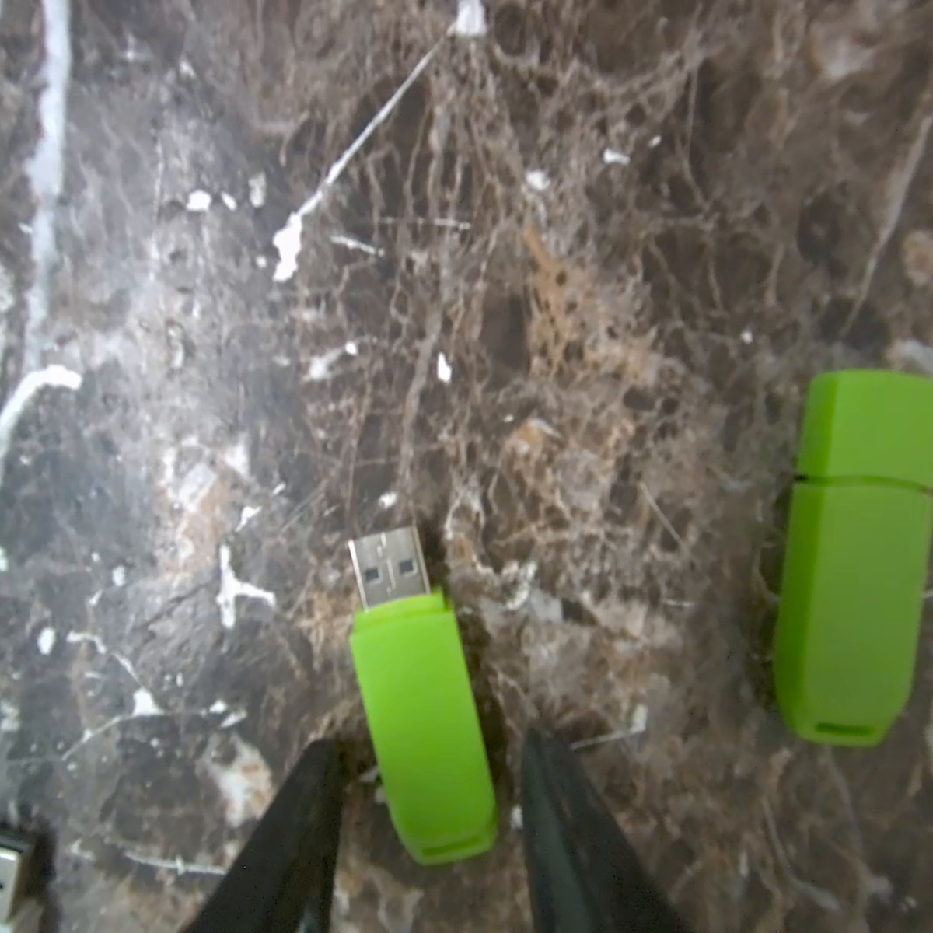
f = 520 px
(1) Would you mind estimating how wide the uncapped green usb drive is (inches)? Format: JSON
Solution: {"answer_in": 0.7}
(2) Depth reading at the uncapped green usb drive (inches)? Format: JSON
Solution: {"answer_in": 3.5}
